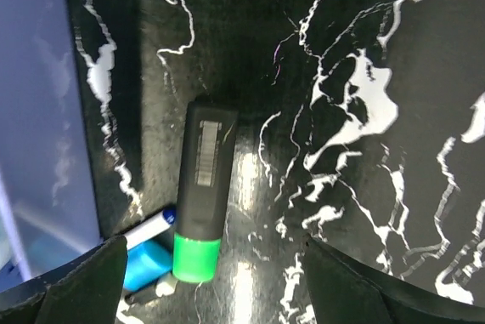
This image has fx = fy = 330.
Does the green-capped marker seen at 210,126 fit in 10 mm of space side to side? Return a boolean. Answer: false
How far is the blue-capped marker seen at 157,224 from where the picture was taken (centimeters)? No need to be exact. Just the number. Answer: 19
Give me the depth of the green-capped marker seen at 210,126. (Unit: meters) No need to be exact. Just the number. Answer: 0.15
